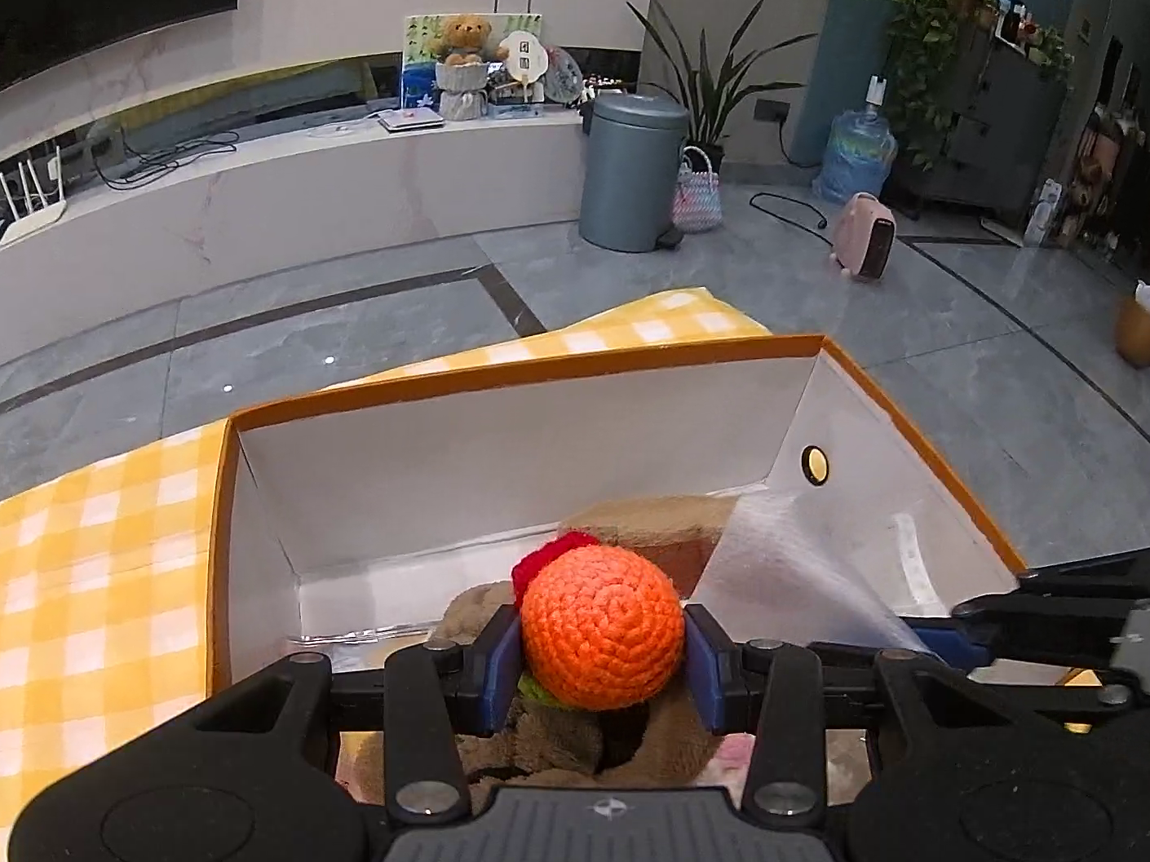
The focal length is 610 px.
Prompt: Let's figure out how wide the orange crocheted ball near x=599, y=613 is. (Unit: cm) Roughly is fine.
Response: approximately 3 centimeters

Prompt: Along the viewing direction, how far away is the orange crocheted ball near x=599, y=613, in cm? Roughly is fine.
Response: approximately 12 centimeters

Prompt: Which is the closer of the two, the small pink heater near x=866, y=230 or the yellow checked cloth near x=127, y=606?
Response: the yellow checked cloth

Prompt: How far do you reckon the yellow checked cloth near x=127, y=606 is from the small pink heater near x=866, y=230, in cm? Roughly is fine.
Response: approximately 175 centimeters

